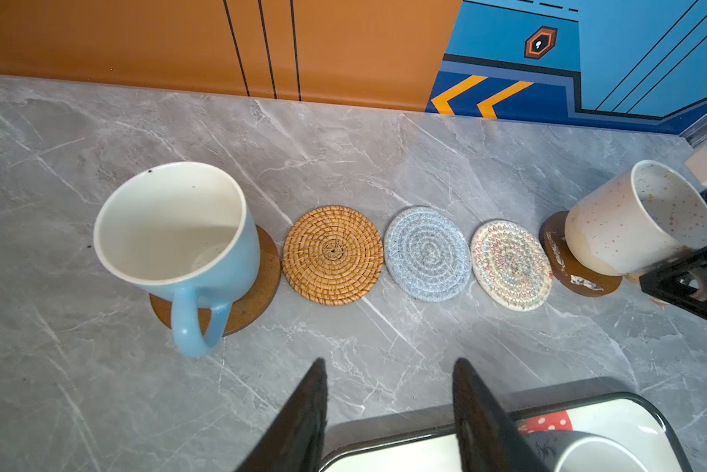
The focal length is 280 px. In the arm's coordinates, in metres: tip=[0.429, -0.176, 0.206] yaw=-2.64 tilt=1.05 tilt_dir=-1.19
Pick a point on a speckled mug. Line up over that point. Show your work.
Speckled mug: pixel (645, 217)
Going straight down, the gripper lands at: (343, 397)
Offset right in the image ≈ 0.252 m
Offset up in the image ≈ 0.126 m
Image right, in the arm's axes = (cos(yaw), sin(yaw)) = (cos(-2.64), sin(-2.64)) = (-0.877, -0.481)
Image up, in the arm's axes = (-sin(yaw), cos(yaw)) = (0.481, -0.877)
Move = offset right * image right + offset up * image up = 0.252 * (-0.877, -0.481) + 0.126 * (0.481, -0.877) = (-0.160, -0.232) m
Goal = tip + move = (0.429, -0.176) + (-0.160, -0.232) = (0.269, -0.408) m
Length of the move = sqrt((-0.160)^2 + (-0.232)^2) = 0.282 m
Already lined up (within 0.02 m)? 0.282 >= 0.02, so no
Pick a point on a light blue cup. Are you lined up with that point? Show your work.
Light blue cup: pixel (175, 226)
Going straight down, the gripper lands at: (343, 397)
Offset right in the image ≈ -0.149 m
Offset up in the image ≈ 0.109 m
Image right, in the arm's axes = (cos(yaw), sin(yaw)) = (cos(-2.64), sin(-2.64)) = (-0.877, -0.481)
Image up, in the arm's axes = (-sin(yaw), cos(yaw)) = (0.481, -0.877)
Move = offset right * image right + offset up * image up = -0.149 * (-0.877, -0.481) + 0.109 * (0.481, -0.877) = (0.183, -0.024) m
Goal = tip + move = (0.429, -0.176) + (0.183, -0.024) = (0.612, -0.200) m
Length of the move = sqrt(0.183^2 + (-0.024)^2) = 0.185 m
Lined up (within 0.02 m)? 0.185 >= 0.02, so no
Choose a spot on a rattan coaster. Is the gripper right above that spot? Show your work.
Rattan coaster: pixel (332, 247)
Going straight down, the gripper lands at: (343, 397)
Offset right in the image ≈ -0.023 m
Offset up in the image ≈ 0.130 m
Image right, in the arm's axes = (cos(yaw), sin(yaw)) = (cos(-2.64), sin(-2.64)) = (-0.877, -0.481)
Image up, in the arm's axes = (-sin(yaw), cos(yaw)) = (0.481, -0.877)
Move = offset right * image right + offset up * image up = -0.023 * (-0.877, -0.481) + 0.130 * (0.481, -0.877) = (0.083, -0.103) m
Goal = tip + move = (0.429, -0.176) + (0.083, -0.103) = (0.512, -0.279) m
Length of the move = sqrt(0.083^2 + (-0.103)^2) = 0.132 m
Lined up (within 0.02 m)? 0.132 >= 0.02, so no
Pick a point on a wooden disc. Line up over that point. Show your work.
Wooden disc: pixel (591, 284)
Going straight down, the gripper lands at: (343, 397)
Offset right in the image ≈ 0.288 m
Offset up in the image ≈ 0.108 m
Image right, in the arm's axes = (cos(yaw), sin(yaw)) = (cos(-2.64), sin(-2.64)) = (-0.877, -0.481)
Image up, in the arm's axes = (-sin(yaw), cos(yaw)) = (0.481, -0.877)
Move = offset right * image right + offset up * image up = 0.288 * (-0.877, -0.481) + 0.108 * (0.481, -0.877) = (-0.201, -0.233) m
Goal = tip + move = (0.429, -0.176) + (-0.201, -0.233) = (0.228, -0.409) m
Length of the move = sqrt((-0.201)^2 + (-0.233)^2) = 0.308 m
Already lined up (within 0.02 m)? 0.308 >= 0.02, so no
